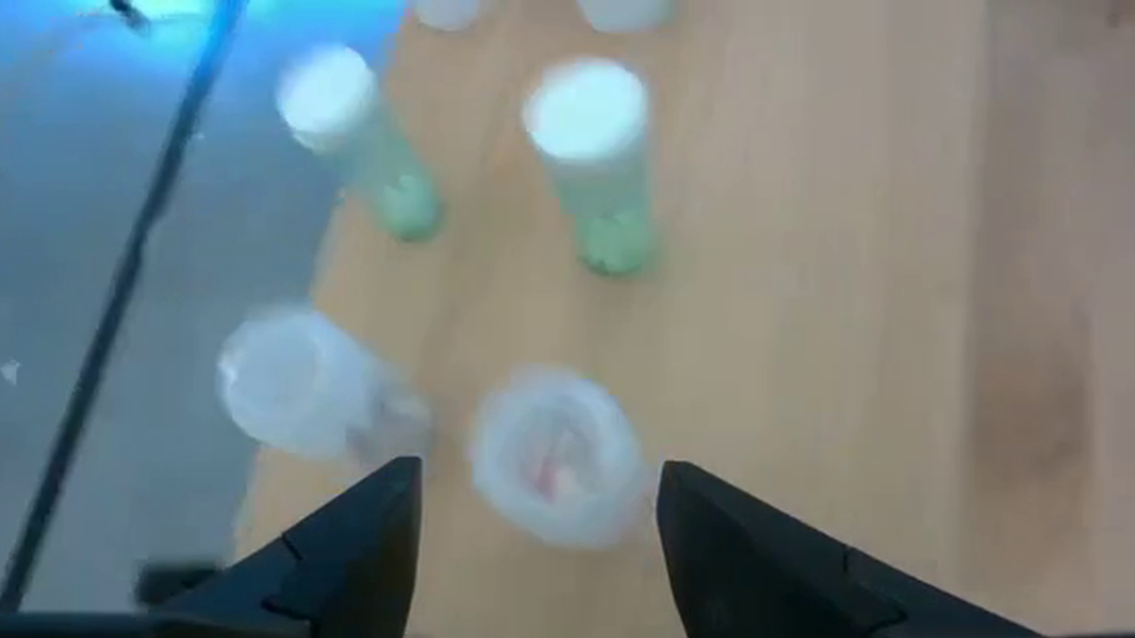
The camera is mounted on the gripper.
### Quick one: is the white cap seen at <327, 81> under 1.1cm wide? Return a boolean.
False

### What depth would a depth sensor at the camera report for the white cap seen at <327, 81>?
17.7cm

